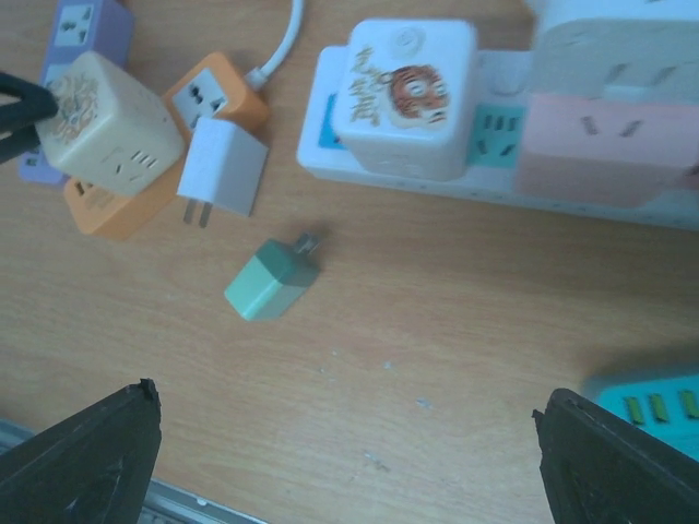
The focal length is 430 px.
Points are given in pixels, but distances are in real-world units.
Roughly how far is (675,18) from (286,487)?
0.284 metres

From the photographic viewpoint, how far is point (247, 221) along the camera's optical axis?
29.9 centimetres

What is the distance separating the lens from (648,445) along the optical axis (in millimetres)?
67

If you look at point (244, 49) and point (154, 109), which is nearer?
point (154, 109)

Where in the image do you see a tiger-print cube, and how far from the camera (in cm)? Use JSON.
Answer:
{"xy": [403, 98], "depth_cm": 18.1}

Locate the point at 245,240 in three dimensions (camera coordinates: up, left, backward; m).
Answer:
(0.013, 0.070, -0.297)

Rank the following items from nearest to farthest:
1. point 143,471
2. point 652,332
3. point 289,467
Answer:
point 143,471, point 652,332, point 289,467

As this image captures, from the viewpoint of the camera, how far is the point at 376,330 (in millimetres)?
262

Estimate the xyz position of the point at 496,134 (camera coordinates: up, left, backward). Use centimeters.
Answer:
(6.5, -7.9, -22.5)

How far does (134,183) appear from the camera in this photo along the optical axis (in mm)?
273

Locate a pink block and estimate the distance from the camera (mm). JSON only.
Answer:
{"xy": [600, 141], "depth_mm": 156}

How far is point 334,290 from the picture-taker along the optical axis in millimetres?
273

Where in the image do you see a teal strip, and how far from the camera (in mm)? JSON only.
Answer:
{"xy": [656, 404], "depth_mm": 189}

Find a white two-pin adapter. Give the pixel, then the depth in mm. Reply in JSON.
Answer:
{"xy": [225, 168], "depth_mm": 260}

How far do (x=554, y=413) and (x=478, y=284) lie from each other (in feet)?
0.531

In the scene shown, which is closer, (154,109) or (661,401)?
(661,401)

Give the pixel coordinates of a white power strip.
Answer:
(329, 141)

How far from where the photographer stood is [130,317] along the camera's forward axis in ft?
1.047

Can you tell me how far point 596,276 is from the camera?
0.229 meters

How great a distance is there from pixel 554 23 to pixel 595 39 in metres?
0.013

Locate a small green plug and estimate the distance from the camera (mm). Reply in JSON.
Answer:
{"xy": [270, 282], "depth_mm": 242}

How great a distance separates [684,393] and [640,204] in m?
0.085

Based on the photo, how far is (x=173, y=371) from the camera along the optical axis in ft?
0.990
